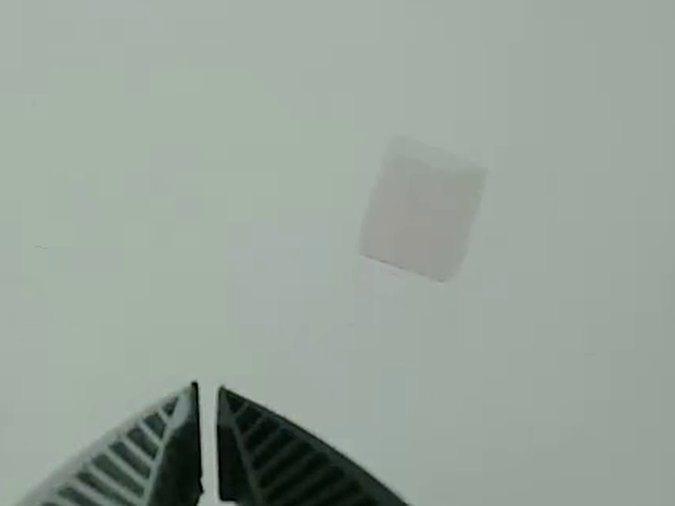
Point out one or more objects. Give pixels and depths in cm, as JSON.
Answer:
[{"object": "pale wall", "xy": [55, 131], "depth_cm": 29.2}]

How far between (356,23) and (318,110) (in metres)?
0.042

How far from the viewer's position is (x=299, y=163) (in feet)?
1.082

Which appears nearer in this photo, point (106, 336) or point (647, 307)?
point (106, 336)

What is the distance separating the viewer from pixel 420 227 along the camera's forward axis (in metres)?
0.354

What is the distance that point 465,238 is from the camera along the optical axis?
36.3 centimetres

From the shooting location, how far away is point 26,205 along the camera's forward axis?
0.962 ft

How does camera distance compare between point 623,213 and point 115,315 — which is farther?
point 623,213

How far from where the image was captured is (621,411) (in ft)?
1.352

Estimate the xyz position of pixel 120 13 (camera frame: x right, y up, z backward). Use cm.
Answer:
(-8.9, 9.8, -29.2)

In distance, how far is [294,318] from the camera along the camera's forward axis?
0.344m

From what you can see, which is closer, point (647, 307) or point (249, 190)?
point (249, 190)

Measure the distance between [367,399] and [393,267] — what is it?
69 mm

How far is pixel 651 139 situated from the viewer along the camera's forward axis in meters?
0.381

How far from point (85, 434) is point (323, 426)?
115mm

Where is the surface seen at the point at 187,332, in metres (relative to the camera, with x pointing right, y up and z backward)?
(-0.069, -0.037, -0.328)

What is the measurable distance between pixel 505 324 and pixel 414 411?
0.212ft

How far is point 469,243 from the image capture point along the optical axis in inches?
14.34
